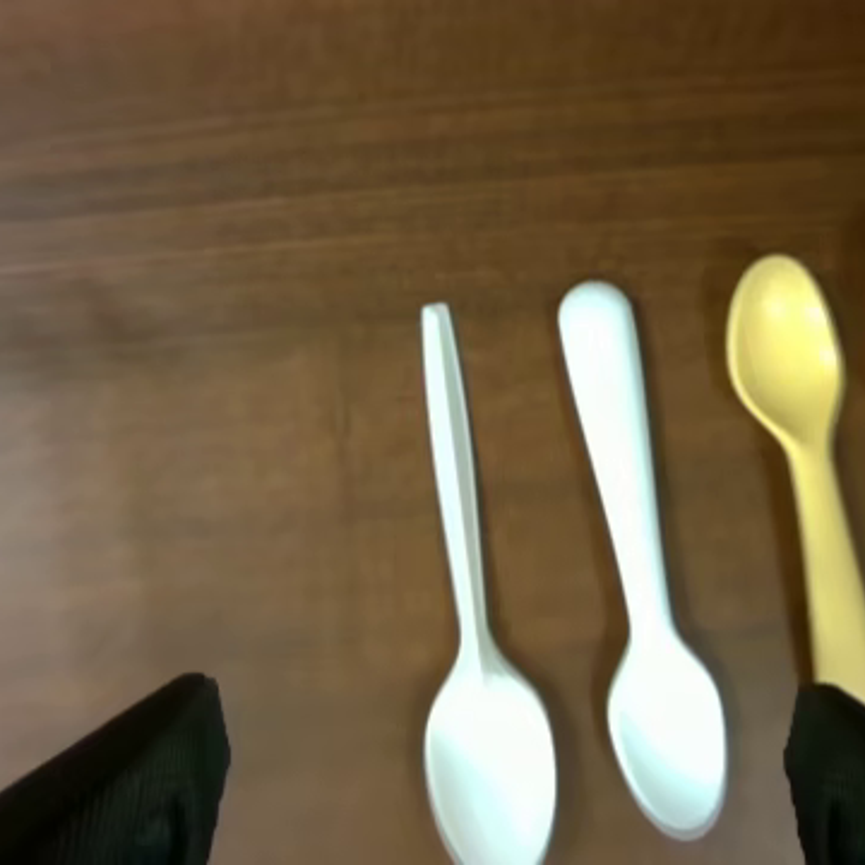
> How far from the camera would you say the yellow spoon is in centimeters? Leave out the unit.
22.8
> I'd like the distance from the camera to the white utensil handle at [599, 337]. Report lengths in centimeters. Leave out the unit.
23.4
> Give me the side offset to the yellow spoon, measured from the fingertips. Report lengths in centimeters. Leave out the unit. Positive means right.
8.0
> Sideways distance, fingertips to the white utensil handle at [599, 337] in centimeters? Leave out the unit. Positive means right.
2.7
